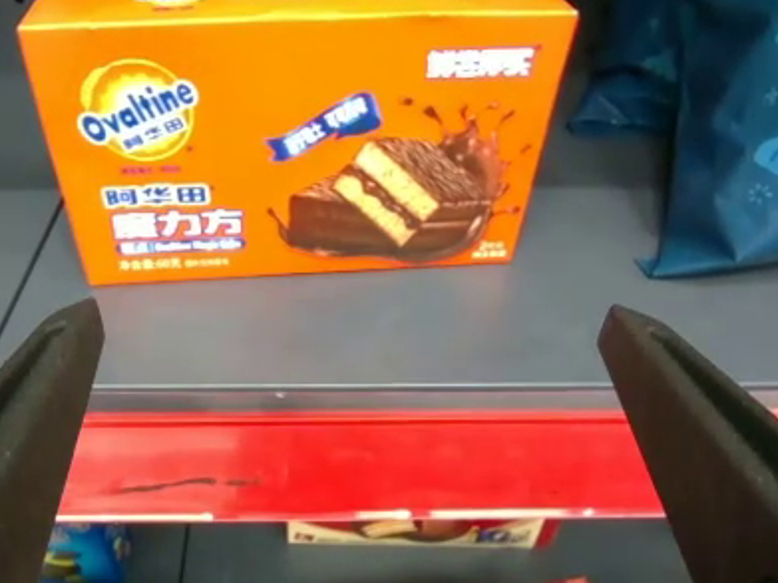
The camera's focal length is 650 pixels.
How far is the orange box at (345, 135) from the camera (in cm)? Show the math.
True span ≈ 18.6 cm
Edge pixels: (46, 135), (544, 135)
Apparent span = 544 - 46 = 498 px
Depth = focal length * true span / apparent span = 650 * 18.6 / 498 = 24.3 cm
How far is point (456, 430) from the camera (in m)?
0.230
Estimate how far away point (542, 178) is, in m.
0.353
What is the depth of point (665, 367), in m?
0.105
